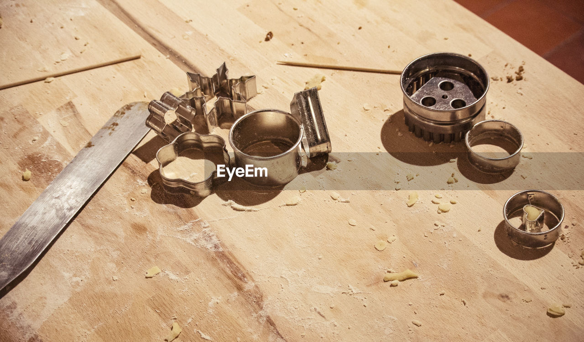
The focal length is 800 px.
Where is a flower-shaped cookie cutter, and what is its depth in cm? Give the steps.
Pixel: (198, 145)
Opposite edges: (160, 175), (226, 147)
Size in pixels = √((226 - 160)² + (175 - 147)²) = 72 px
Actual size ≈ 5.2 cm
Distance = focal length × actual size / size in pixels = 800 × 5.2 / 72 = 57.8 cm
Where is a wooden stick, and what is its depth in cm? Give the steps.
Pixel: (339, 66)
Opposite edges: (277, 62), (401, 72)
Size in pixels = √((401 - 277)² + (72 - 62)²) = 124 px
Actual size ≈ 10.0 cm
Distance = focal length × actual size / size in pixels = 800 × 10.0 / 124 = 64.5 cm
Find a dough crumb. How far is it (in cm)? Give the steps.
Pixel: (239, 206)
Opposite edges: (223, 203), (257, 210)
Size in pixels = √((257 - 223)² + (210 - 203)²) = 35 px
Actual size ≈ 2.4 cm
Distance = focal length × actual size / size in pixels = 800 × 2.4 / 35 = 54.9 cm
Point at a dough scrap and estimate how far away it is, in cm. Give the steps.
Pixel: (400, 276)
Opposite edges: (383, 277), (416, 273)
Size in pixels = √((416 - 383)² + (277 - 273)²) = 33 px
Actual size ≈ 2.2 cm
Distance = focal length × actual size / size in pixels = 800 × 2.2 / 33 = 53.3 cm
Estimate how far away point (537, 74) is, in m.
0.623
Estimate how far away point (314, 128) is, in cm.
57.0
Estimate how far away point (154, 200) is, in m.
0.566
